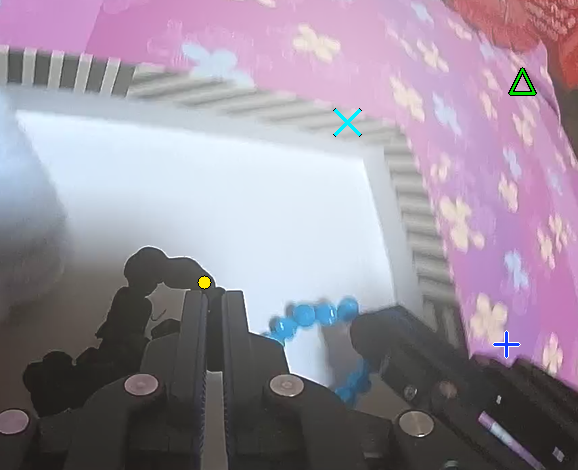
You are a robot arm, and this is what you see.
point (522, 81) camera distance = 562 millimetres
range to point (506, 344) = 265 millimetres
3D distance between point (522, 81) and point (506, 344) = 485 millimetres
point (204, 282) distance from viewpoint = 129 millimetres
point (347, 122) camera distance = 205 millimetres
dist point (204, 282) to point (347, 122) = 119 millimetres
